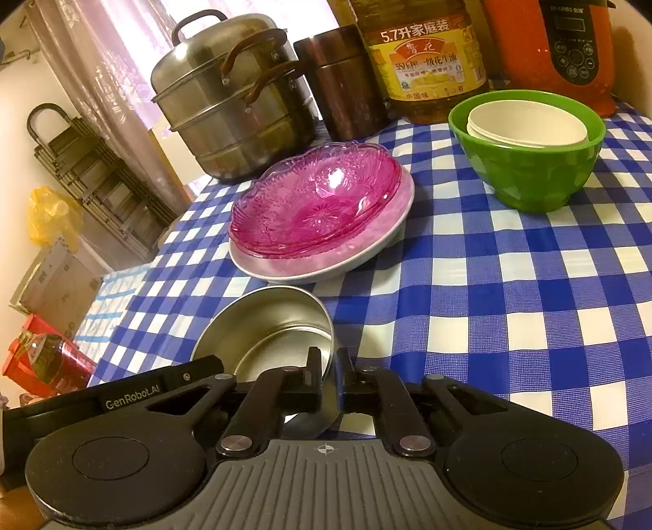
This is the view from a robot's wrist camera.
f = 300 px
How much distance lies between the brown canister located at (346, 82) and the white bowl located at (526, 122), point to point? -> Around 28.8 cm
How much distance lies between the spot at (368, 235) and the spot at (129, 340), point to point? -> Around 33.1 cm
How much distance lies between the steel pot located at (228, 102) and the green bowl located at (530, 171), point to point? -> Around 42.1 cm
